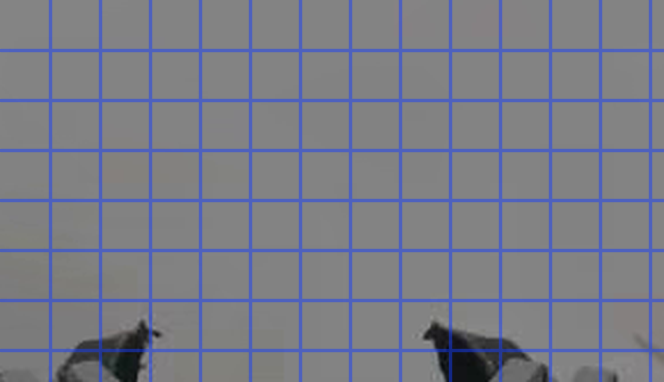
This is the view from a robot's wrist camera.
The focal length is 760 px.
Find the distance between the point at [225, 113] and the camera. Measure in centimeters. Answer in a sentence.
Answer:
The depth of the point at [225, 113] is 63.3 cm.
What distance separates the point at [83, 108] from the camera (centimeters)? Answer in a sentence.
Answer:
The z-distance from the camera to the point at [83, 108] is 62.3 cm.
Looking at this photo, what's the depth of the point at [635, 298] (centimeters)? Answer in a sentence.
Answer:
The point at [635, 298] sits 69.1 cm from the camera.
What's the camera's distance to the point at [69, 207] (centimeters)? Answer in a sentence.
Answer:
The range from the camera to the point at [69, 207] is 63.7 cm.
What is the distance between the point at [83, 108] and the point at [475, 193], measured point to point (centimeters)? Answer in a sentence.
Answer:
The point at [83, 108] and the point at [475, 193] are 34.3 cm apart.
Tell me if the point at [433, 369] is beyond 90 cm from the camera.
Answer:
No.
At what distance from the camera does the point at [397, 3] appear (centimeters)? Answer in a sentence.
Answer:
The point at [397, 3] sits 62.8 cm from the camera.
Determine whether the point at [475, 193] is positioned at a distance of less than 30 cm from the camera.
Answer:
No.
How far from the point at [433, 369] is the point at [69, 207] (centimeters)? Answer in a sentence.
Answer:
In the real scene, the point at [69, 207] and the point at [433, 369] are separated by 35.2 cm, point to point.
